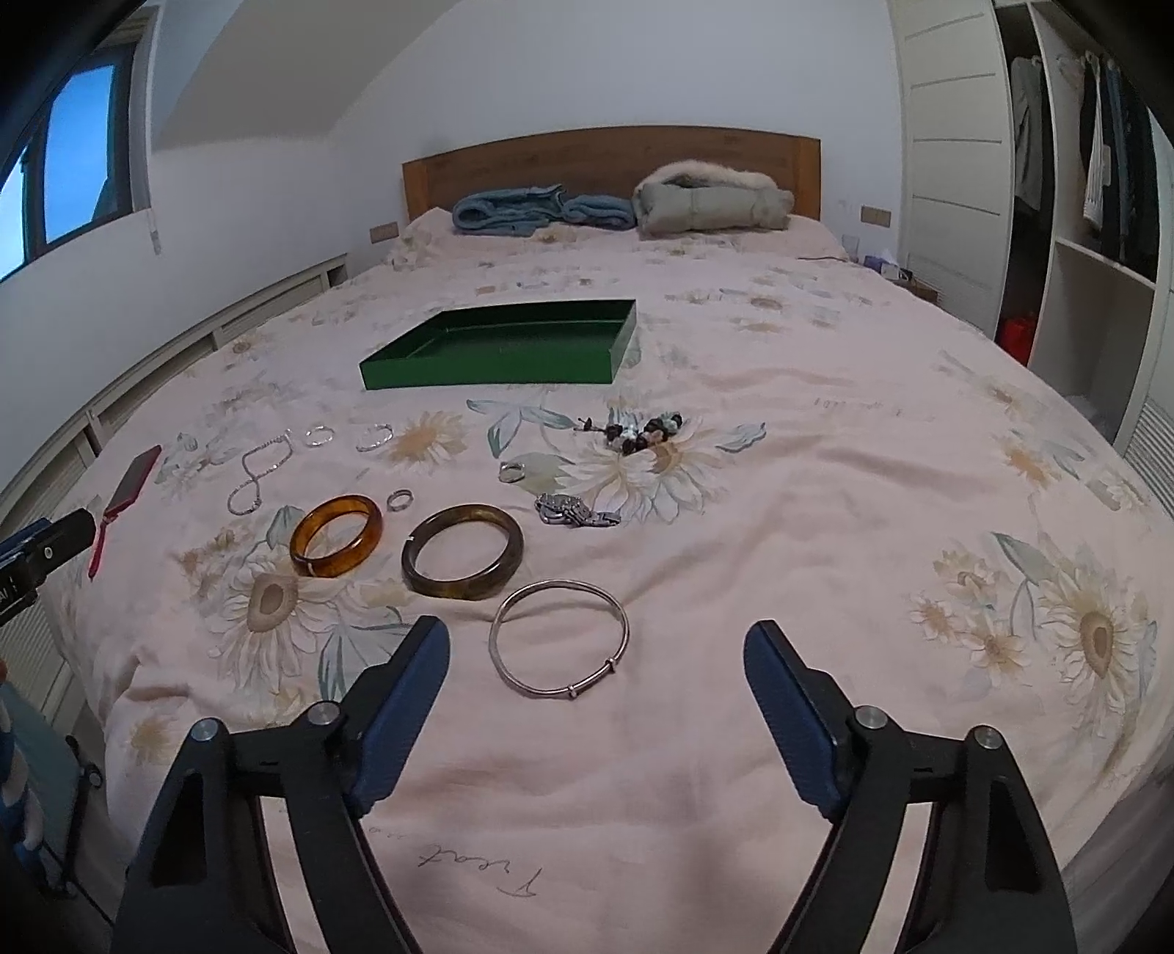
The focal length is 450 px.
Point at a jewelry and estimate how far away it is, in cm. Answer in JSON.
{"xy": [580, 687], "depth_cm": 19.5}
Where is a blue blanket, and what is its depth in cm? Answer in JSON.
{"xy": [519, 213], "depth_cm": 140.3}
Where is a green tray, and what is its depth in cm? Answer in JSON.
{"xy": [519, 329], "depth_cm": 59.9}
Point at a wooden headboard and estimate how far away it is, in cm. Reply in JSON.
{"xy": [609, 160], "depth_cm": 150.5}
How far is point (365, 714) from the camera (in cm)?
6.7
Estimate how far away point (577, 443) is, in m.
0.349
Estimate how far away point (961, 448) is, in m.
0.309
